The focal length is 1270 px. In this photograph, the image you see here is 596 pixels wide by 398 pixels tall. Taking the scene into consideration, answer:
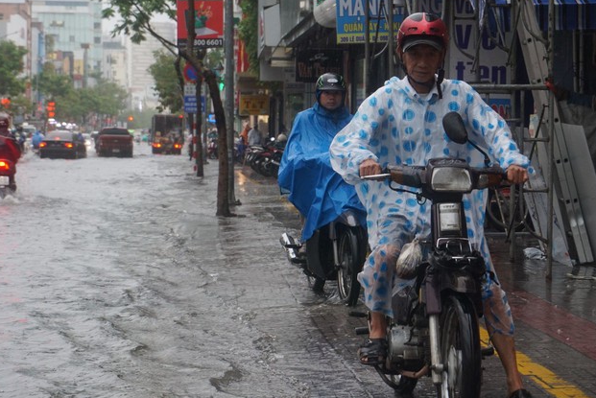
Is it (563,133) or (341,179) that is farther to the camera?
(563,133)

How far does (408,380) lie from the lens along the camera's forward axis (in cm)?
611

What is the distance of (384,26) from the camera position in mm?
18836

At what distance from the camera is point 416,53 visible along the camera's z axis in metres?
5.90

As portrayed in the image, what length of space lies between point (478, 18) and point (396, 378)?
9465 mm

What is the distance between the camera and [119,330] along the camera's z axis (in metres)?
8.76

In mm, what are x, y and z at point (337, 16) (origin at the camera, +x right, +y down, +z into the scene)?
(550, -2544, 17773)

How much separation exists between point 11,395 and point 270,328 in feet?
8.47

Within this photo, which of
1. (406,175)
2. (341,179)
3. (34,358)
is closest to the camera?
(406,175)

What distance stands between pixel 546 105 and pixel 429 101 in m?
6.03

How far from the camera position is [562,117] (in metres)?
13.2

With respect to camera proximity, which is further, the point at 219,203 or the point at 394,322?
the point at 219,203

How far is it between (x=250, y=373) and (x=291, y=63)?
31476mm

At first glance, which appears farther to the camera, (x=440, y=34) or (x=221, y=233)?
(x=221, y=233)

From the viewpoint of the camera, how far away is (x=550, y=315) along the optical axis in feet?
29.7

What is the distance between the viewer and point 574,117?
15.6 meters

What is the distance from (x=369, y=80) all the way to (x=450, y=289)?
890 cm

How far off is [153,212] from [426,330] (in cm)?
1633

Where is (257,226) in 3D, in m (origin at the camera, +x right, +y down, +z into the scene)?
(-0.58, 0.40, 18.36)

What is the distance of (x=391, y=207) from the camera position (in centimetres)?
588

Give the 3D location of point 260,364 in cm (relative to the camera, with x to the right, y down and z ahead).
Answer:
(-22, 96, 734)

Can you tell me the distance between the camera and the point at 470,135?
6.07 m

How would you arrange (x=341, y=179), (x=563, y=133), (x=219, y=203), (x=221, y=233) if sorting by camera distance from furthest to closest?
(x=219, y=203)
(x=221, y=233)
(x=563, y=133)
(x=341, y=179)
